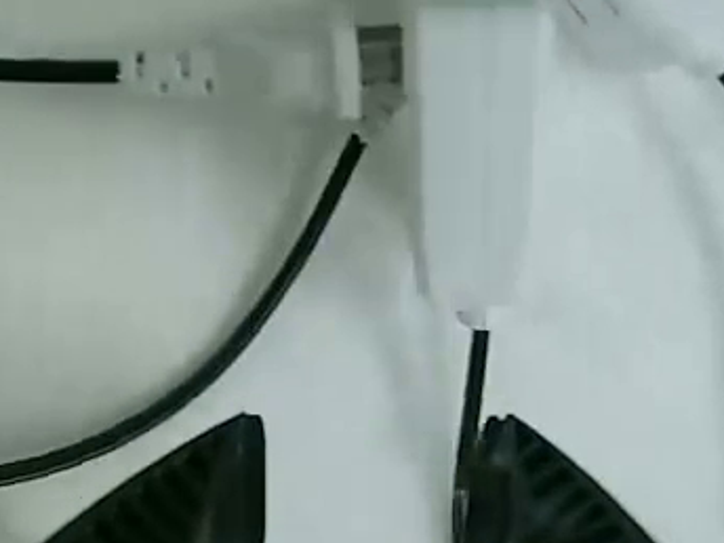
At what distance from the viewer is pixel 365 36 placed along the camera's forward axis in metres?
0.157

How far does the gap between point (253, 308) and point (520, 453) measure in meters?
0.076

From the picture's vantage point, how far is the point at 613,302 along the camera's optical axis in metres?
0.199

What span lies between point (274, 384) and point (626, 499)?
81mm

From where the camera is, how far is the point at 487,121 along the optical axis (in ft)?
0.478

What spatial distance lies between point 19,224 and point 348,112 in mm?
65

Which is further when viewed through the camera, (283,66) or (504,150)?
(283,66)

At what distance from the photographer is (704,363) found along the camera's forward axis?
204mm

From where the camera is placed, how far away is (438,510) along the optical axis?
0.638 feet

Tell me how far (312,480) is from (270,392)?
0.80 inches

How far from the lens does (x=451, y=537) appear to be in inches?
7.70

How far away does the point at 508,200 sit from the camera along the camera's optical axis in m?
0.153

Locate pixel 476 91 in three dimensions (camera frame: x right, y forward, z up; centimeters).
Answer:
(1.7, 14.4, 2.7)

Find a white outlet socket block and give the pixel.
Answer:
(480, 142)

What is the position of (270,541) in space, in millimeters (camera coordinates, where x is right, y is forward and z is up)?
(-18, 188, -54)

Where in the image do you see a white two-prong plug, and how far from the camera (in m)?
[360, 62], 0.154 m

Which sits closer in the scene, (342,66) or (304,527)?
(342,66)

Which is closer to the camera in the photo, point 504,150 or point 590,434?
point 504,150

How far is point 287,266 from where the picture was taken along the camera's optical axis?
182 millimetres
